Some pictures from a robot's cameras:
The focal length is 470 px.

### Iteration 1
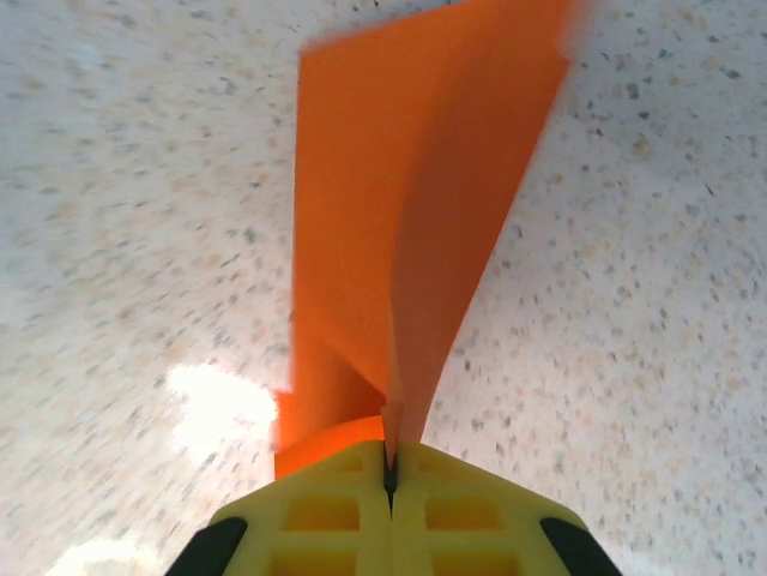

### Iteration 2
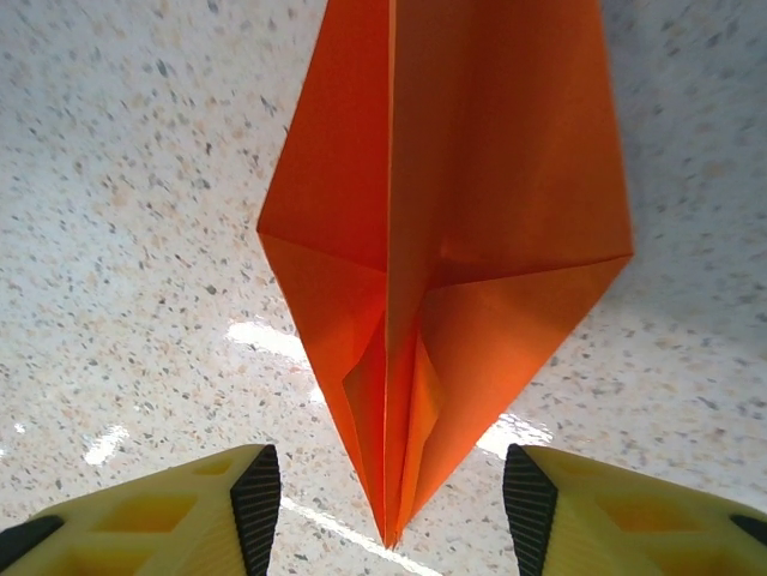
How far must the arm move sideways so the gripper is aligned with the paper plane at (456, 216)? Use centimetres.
1.7 centimeters right
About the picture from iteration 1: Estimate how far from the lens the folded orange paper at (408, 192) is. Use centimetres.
About 14.7 centimeters
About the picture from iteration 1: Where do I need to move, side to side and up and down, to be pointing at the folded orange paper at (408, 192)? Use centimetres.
0.5 centimeters right / 3.5 centimeters up
